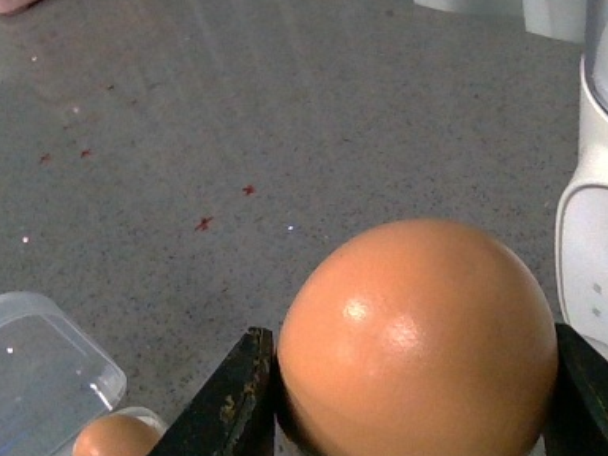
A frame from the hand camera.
> What is the distance between the camera and point <148, 206>?
The distance from the camera to point <148, 206> comes out to 21.4 inches.
> How much more distant from the viewpoint is point <414, 30> than point <505, 144>?
Seen from the camera, point <414, 30> lies further off than point <505, 144> by about 6.0 inches.
> Looking at this photo, is point <583, 450> farther from the camera than point <108, 92>?
nope
> How much further from the lens than point <553, 330> is point <529, 184>?
From the camera, point <529, 184> is more distant than point <553, 330> by 13.1 inches.
> Q: distance between point <148, 206> and point <529, 184>?
A string stretched from point <148, 206> to point <529, 184> would measure 12.3 inches.
